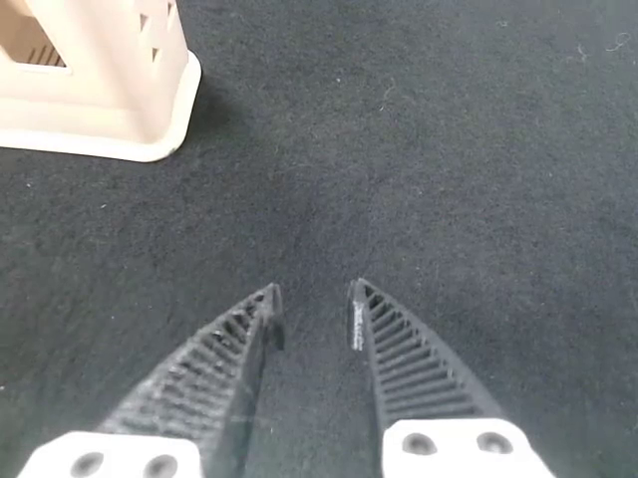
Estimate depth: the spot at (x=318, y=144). 8.6 inches
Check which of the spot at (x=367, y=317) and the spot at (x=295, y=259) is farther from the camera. The spot at (x=295, y=259)
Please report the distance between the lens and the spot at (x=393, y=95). 9.2 inches
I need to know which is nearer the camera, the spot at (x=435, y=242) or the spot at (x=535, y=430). The spot at (x=535, y=430)
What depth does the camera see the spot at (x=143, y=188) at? 8.2 inches
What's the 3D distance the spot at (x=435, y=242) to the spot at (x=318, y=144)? 2.8 inches
